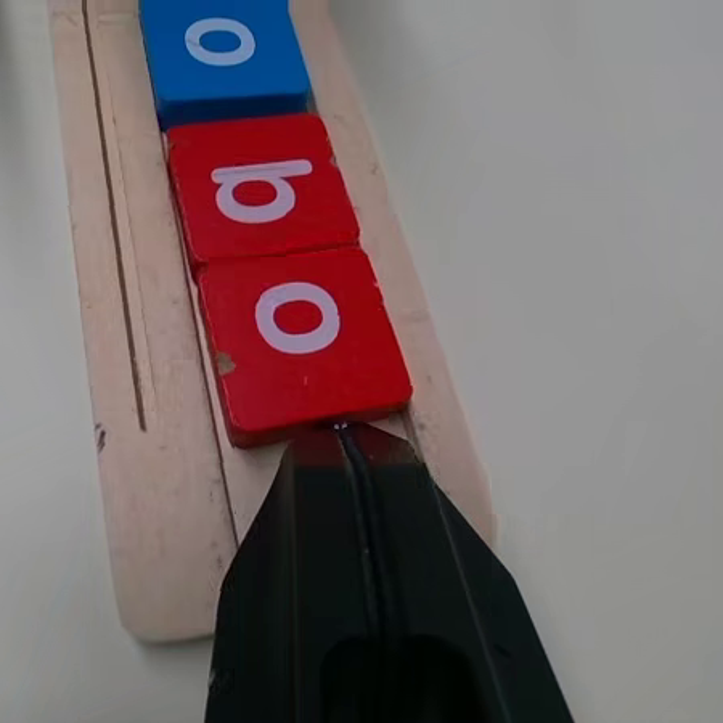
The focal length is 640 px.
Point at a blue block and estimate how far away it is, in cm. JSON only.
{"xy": [245, 71], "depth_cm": 13.0}
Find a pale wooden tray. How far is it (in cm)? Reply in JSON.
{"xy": [183, 494], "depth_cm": 10.4}
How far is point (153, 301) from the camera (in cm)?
11.5
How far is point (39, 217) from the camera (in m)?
0.128
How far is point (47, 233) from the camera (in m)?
0.127
